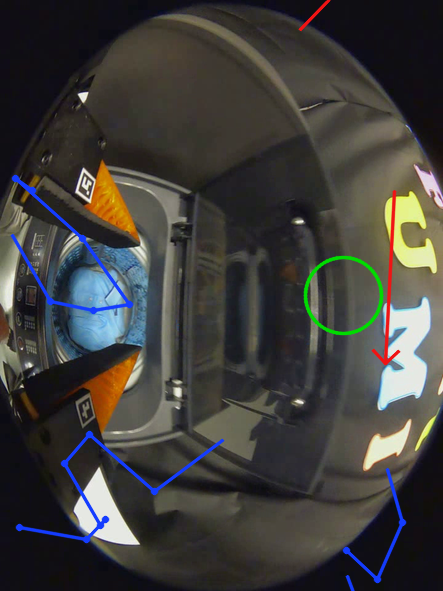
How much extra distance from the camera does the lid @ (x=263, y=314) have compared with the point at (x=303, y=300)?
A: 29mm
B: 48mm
A
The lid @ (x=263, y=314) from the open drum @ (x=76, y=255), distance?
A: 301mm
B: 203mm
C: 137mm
A
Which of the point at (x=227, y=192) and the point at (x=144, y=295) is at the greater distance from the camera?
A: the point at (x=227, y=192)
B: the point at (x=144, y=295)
B
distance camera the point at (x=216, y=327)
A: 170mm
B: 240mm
B
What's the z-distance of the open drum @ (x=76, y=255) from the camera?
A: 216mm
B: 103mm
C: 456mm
A
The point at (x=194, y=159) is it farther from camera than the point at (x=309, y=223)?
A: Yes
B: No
A
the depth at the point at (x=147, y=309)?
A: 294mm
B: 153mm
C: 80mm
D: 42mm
A
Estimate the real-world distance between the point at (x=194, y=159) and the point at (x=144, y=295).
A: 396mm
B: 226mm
B
